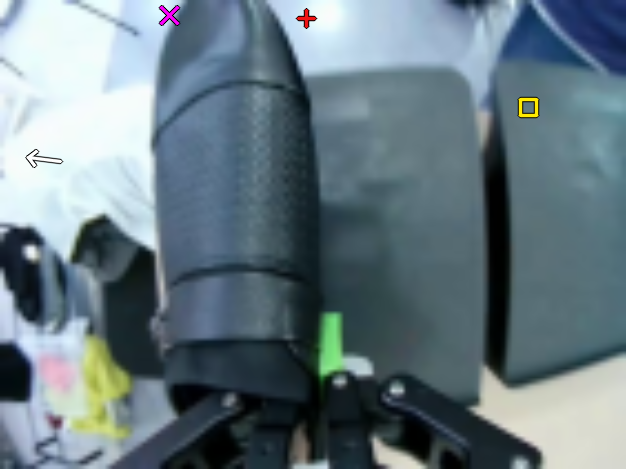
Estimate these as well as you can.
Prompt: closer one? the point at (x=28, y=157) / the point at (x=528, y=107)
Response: point at (x=528, y=107)

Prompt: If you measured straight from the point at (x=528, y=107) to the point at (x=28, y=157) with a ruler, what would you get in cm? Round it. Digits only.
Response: 84

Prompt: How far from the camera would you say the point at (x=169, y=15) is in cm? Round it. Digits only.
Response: 142

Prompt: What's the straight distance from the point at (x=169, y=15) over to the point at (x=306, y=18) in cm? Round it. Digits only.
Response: 76

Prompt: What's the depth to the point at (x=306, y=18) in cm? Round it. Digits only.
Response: 125

